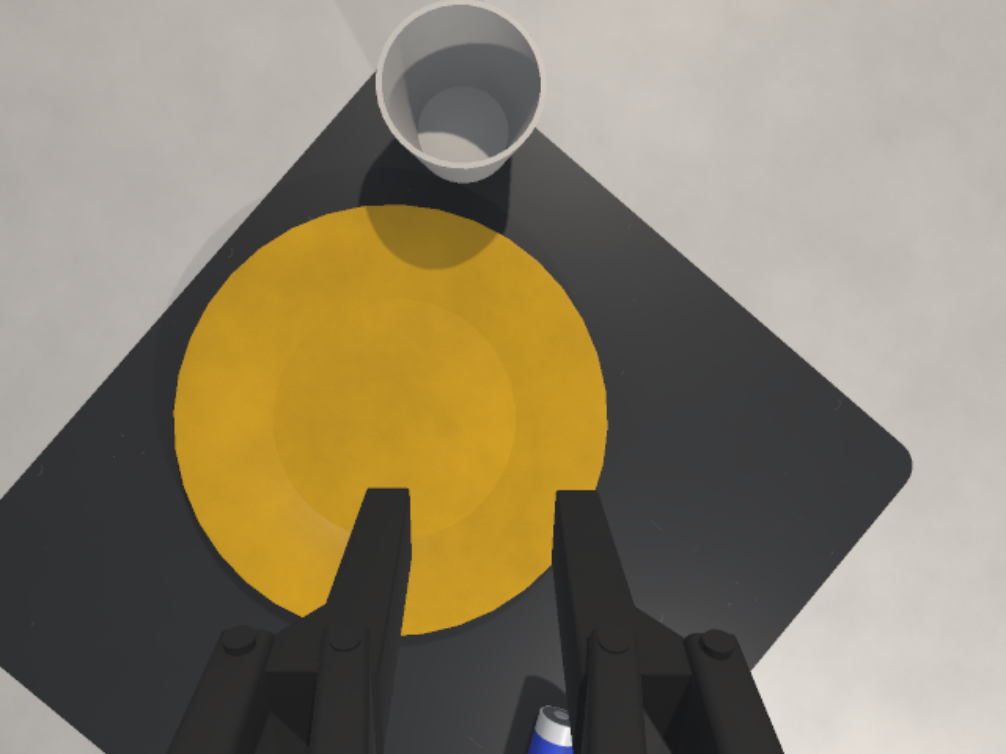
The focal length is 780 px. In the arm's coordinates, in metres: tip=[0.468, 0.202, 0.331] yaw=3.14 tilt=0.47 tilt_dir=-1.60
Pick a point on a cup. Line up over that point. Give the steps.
Cup: pixel (461, 87)
Spot straight below the gripper: (476, 430)
Offset right in the image ≈ -0.013 m
Offset up in the image ≈ 0.212 m
Image right, in the arm's axes = (cos(yaw), sin(yaw)) = (cos(3.14), sin(3.14)) = (-1.000, 0.002)
Image up, in the arm's axes = (-sin(yaw), cos(yaw)) = (-0.002, -1.000)
Move = offset right * image right + offset up * image up = -0.013 * (-1.000, 0.002) + 0.212 * (-0.002, -1.000) = (0.013, -0.212) m
Target = tip + move = (0.468, 0.202) + (0.013, -0.212) = (0.481, -0.010) m
Length of the move = sqrt(0.013^2 + (-0.212)^2) = 0.212 m
Lined up to begin with (within 0.02 m)? 0.212 >= 0.02, so no
